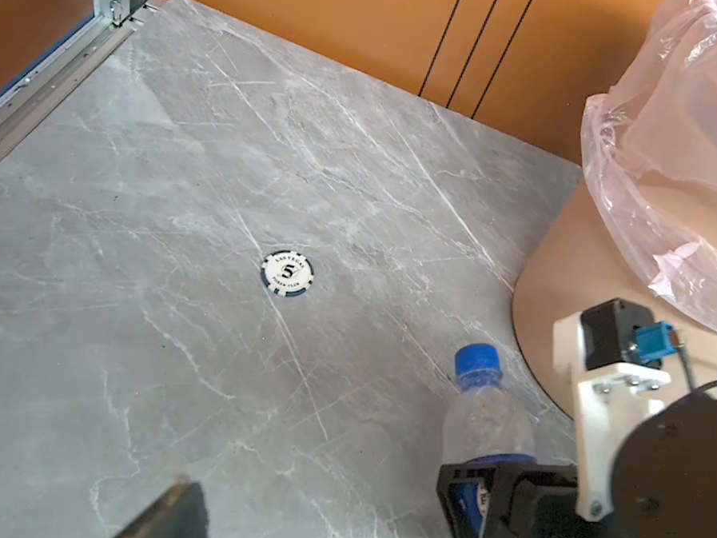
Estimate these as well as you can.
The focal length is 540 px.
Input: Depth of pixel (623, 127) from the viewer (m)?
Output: 0.321 m
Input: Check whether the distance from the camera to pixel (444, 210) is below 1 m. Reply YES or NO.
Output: YES
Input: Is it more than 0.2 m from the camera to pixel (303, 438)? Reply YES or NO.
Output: YES
